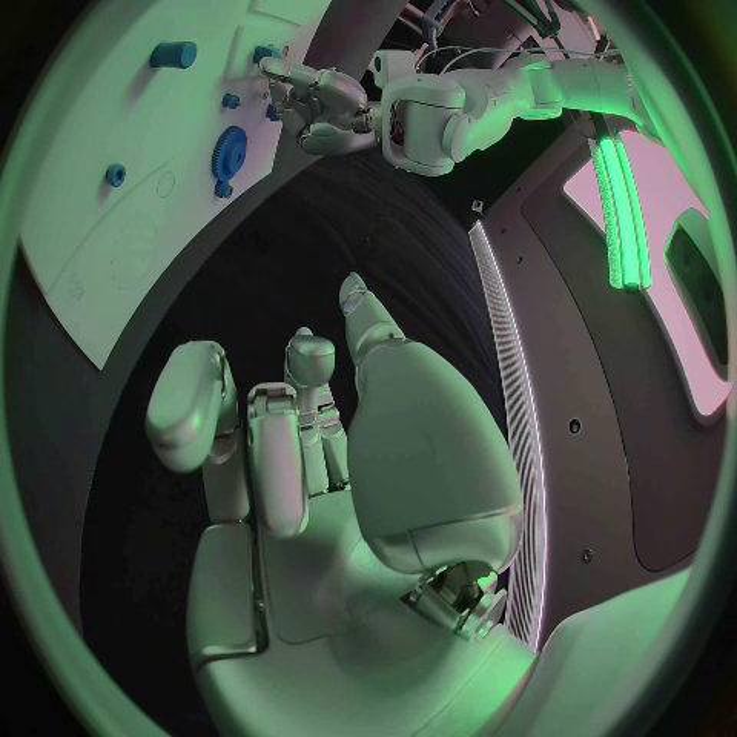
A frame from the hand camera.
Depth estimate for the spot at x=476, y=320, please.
159.1 centimetres
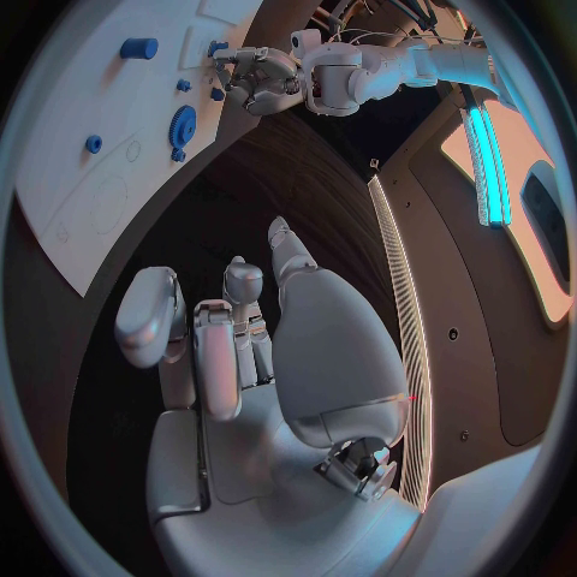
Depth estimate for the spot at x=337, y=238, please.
121.2 centimetres
